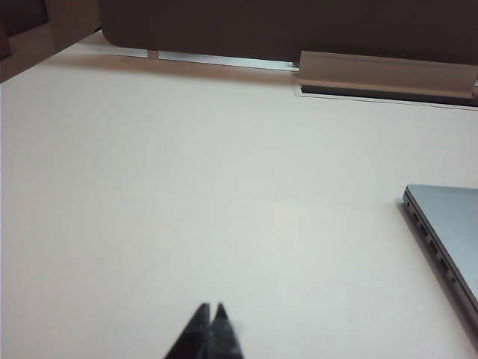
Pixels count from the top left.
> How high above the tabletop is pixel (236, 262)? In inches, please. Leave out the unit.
0.0
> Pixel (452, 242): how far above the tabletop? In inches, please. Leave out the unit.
0.9
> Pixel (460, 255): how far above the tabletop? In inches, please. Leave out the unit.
0.9
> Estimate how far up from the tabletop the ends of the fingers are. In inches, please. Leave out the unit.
5.4
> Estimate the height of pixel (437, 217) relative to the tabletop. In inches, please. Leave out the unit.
0.9
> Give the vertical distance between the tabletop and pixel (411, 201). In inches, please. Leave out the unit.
0.7
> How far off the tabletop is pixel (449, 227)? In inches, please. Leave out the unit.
0.9
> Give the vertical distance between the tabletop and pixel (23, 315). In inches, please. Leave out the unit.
0.0
